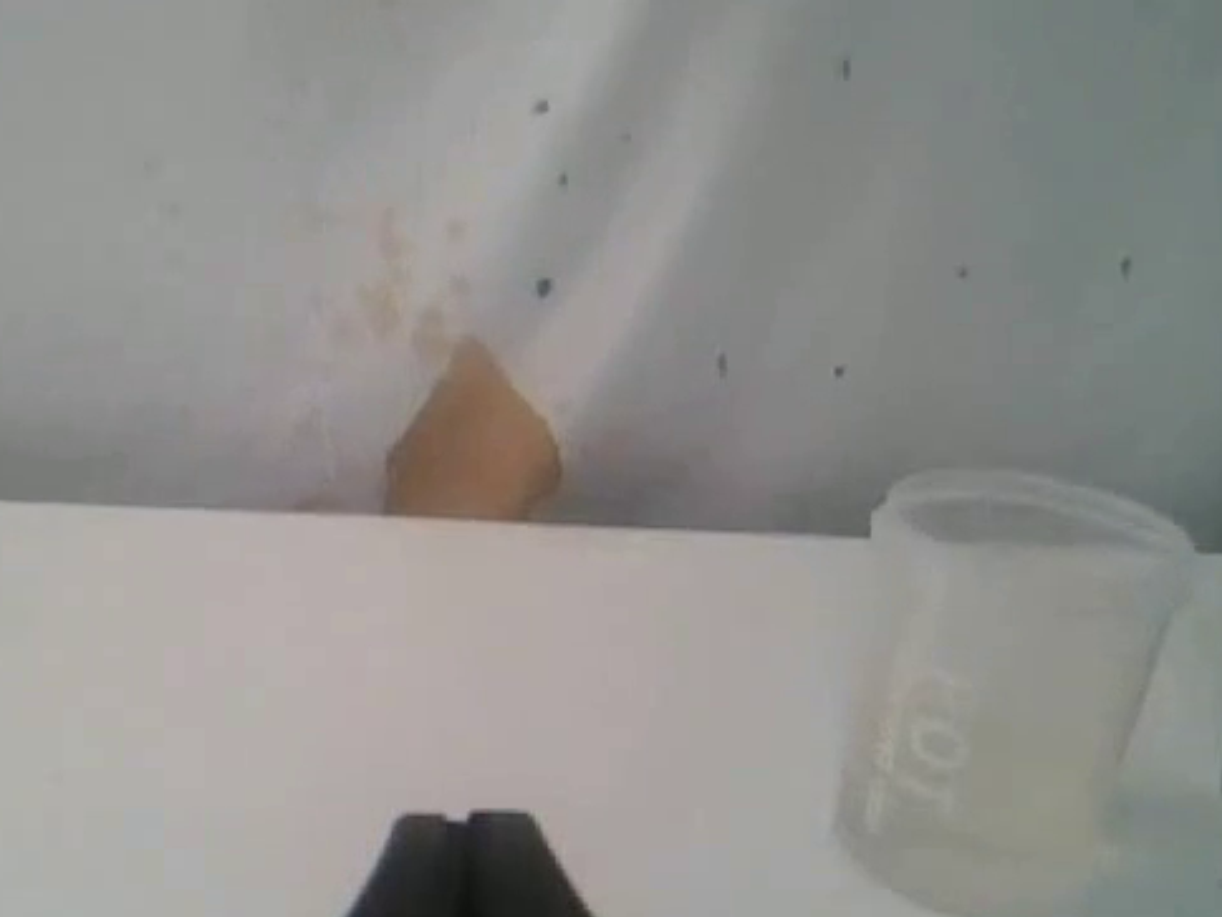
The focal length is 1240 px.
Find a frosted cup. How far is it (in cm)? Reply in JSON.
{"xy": [1033, 592], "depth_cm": 38.6}
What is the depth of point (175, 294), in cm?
75.9
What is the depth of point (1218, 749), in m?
0.554
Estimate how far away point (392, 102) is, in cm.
71.3
